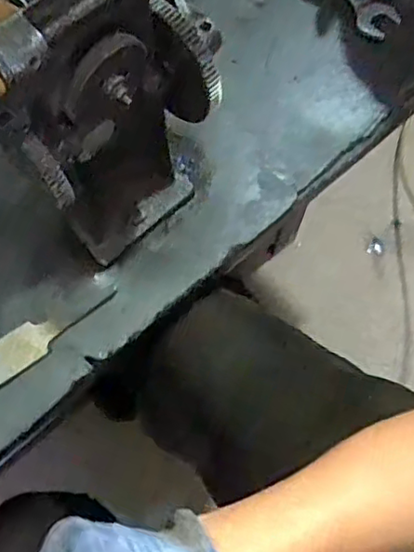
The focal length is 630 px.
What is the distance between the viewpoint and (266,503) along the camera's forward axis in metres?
0.36

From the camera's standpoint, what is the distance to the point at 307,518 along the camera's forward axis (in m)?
0.35

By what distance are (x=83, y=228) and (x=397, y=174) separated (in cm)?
77.4

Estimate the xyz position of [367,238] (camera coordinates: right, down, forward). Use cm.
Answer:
(26.3, -6.3, 105.4)

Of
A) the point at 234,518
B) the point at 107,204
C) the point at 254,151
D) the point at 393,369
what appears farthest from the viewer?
the point at 393,369

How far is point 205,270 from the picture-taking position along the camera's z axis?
0.41 metres

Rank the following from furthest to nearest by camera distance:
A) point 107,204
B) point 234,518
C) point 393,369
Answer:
point 393,369, point 107,204, point 234,518

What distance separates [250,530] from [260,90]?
29.5cm

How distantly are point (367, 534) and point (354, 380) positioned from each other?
0.400 feet

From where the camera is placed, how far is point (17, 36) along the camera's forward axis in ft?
0.83

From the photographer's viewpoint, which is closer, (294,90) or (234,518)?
(234,518)

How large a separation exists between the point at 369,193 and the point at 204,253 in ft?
2.27

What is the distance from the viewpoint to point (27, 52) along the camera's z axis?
0.25 meters

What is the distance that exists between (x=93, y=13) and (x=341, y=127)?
241 millimetres

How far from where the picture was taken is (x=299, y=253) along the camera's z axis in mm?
1014

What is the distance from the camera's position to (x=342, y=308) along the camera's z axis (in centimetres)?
101.3

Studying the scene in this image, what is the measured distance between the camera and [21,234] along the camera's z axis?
15.70 inches

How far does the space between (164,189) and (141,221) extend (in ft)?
0.09

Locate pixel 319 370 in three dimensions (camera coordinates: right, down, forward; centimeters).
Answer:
(7.9, 6.5, 45.4)

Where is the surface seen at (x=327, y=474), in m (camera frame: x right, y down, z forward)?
(0.068, 0.112, 0.373)

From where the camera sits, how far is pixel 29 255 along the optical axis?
15.54 inches

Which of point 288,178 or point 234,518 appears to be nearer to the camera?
point 234,518
